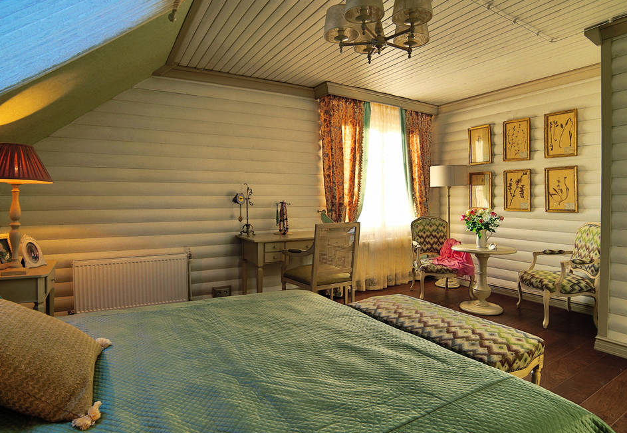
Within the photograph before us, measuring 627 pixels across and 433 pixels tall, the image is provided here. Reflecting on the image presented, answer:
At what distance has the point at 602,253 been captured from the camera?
3284 mm

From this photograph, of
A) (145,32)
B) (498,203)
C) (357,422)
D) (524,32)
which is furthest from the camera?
(498,203)

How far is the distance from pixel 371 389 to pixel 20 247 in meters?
2.57

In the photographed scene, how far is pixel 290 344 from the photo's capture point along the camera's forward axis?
158 cm

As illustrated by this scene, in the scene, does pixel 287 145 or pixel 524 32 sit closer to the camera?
pixel 524 32

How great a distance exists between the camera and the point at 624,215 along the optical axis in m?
3.15

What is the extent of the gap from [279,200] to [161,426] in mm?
3504

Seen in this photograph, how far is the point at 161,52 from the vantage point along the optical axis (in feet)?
9.98

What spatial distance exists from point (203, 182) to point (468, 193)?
371 cm

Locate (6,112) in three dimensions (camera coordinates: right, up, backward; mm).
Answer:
(-1758, 598, -1989)

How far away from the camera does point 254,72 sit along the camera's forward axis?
3997 mm

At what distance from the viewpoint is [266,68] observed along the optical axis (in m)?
3.88

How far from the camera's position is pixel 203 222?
3913mm

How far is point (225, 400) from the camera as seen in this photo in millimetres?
1127

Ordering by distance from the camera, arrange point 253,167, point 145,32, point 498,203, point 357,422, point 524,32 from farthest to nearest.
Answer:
point 498,203
point 253,167
point 524,32
point 145,32
point 357,422

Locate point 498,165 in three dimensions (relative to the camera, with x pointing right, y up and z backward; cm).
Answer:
(242, 67, -506)

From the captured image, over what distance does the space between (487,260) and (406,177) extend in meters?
1.56

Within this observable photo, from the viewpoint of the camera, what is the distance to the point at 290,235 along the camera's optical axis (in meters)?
4.02

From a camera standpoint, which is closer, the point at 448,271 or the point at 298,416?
the point at 298,416

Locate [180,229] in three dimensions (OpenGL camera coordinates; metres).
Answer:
(-1.39, -0.14, -3.79)

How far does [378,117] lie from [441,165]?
4.20 ft

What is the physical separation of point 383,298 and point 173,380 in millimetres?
1474

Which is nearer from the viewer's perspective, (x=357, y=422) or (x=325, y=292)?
(x=357, y=422)
